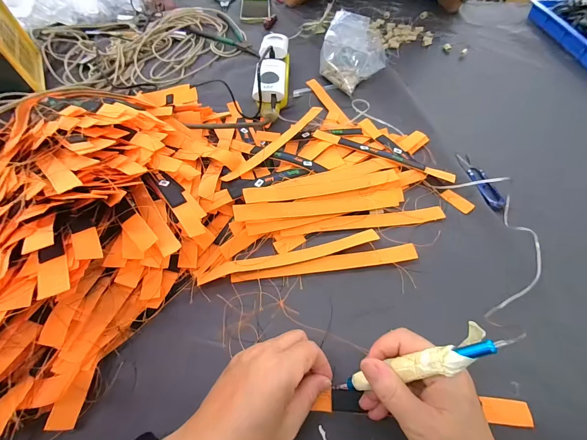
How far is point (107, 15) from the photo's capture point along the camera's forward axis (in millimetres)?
718

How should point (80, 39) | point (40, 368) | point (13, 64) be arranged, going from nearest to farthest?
point (40, 368) < point (13, 64) < point (80, 39)

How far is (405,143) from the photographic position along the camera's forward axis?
0.474 meters

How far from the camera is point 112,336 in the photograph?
0.277 metres

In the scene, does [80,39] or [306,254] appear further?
[80,39]

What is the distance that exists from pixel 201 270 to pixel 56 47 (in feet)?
2.225

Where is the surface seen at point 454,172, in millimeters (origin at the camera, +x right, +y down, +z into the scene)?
(244, -73, 439)

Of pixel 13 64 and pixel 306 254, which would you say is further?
pixel 13 64

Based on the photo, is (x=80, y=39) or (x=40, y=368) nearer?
(x=40, y=368)

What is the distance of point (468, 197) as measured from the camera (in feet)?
1.355

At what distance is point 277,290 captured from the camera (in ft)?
1.093

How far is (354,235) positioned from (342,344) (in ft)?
0.437

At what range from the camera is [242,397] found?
0.692 ft

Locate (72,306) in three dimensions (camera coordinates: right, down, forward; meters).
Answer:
(-0.195, 0.076, 0.256)

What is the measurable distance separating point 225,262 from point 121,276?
10.7 centimetres

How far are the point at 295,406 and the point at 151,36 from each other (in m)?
0.794

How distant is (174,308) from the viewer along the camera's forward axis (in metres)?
0.318

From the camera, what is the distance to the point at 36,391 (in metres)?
0.237

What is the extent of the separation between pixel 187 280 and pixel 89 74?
1.755ft

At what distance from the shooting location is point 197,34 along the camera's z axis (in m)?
0.699

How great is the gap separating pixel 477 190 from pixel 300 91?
36.2 centimetres

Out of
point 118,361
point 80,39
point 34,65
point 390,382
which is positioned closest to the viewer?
point 390,382

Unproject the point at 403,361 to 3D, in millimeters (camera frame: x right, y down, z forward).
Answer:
(85, 110, 224)
